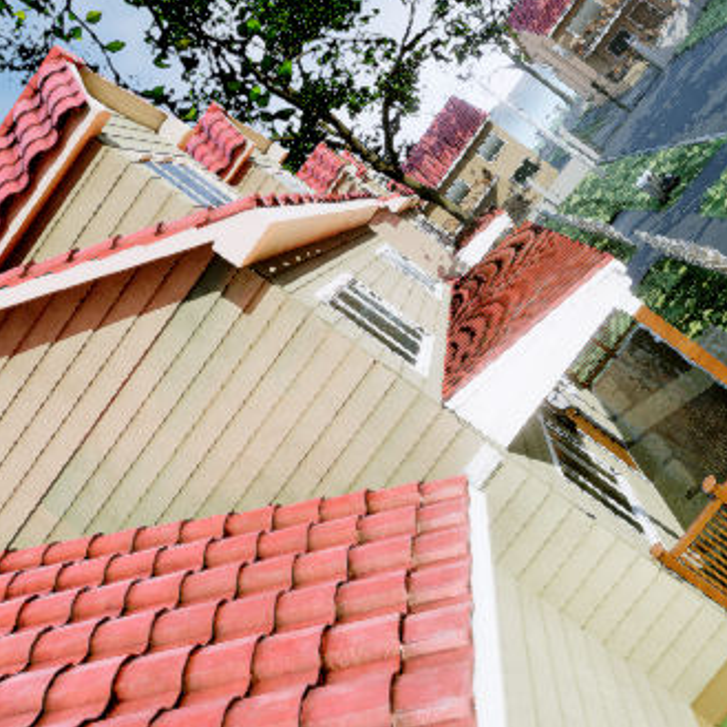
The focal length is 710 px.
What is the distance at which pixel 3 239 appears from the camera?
23.4 feet

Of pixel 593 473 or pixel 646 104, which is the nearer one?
pixel 593 473

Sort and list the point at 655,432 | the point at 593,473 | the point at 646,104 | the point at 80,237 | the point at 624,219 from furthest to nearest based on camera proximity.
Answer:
the point at 646,104 → the point at 624,219 → the point at 655,432 → the point at 593,473 → the point at 80,237

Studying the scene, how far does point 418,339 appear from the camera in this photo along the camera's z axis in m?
8.64

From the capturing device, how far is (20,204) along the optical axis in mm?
7008

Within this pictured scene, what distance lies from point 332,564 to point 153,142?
5396 millimetres

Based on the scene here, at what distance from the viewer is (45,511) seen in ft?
24.2

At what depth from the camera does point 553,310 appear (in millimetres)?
6304

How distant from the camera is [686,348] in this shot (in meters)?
6.26

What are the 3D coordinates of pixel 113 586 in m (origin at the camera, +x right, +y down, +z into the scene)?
(-1.85, 1.61, 6.03)

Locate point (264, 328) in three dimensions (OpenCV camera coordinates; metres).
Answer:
(-0.89, -0.38, 6.68)

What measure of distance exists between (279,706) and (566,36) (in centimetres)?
4951

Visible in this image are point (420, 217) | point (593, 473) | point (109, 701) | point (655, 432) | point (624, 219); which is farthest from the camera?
point (420, 217)

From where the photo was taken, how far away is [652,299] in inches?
603

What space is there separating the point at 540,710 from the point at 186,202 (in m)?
5.22

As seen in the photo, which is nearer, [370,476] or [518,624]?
[518,624]

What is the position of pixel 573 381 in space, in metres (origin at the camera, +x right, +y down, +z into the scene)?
(4.15, 0.27, 13.83)

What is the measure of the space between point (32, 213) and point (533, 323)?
194 inches

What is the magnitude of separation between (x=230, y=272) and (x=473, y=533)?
309 centimetres

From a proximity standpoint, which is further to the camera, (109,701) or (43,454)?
(43,454)

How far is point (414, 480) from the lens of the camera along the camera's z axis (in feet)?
22.4

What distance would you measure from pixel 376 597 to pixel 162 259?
11.6 feet

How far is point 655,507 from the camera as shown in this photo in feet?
28.7
